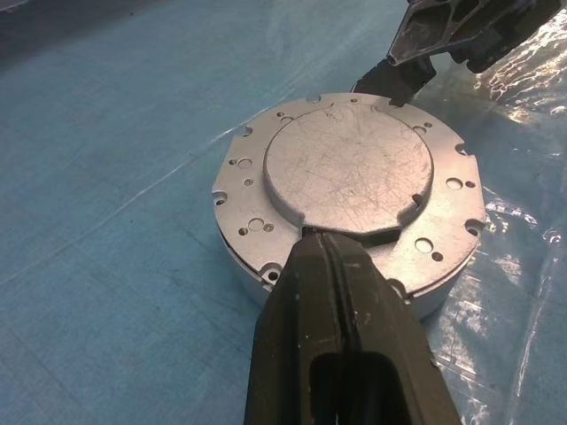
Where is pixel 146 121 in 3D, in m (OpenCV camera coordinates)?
(-0.093, -0.063, 0.234)

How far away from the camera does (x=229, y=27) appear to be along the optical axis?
0.34 meters

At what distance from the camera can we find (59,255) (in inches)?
6.42

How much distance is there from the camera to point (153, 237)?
0.16 metres

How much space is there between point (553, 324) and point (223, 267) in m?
0.12

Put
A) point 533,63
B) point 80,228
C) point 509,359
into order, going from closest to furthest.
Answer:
point 509,359 < point 80,228 < point 533,63

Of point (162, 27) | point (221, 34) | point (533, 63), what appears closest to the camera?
point (533, 63)

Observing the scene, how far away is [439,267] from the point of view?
0.322 feet

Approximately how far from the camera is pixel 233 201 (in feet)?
0.39

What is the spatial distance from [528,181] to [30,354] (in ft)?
0.74

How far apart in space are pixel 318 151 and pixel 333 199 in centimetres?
2.2

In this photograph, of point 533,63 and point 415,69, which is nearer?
point 415,69

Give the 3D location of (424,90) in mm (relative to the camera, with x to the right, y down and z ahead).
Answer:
(91, -81, 225)

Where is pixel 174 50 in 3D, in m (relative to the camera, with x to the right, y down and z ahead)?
(-0.100, -0.150, 0.313)

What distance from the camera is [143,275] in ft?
0.49

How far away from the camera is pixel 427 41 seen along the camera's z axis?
142 millimetres

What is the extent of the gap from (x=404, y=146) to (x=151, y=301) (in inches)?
4.48

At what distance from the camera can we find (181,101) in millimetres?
247

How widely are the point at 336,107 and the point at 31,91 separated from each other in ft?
0.94

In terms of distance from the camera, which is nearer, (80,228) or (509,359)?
(509,359)

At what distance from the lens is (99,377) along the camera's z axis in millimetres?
122

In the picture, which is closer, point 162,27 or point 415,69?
point 415,69

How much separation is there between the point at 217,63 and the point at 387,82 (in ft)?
0.52
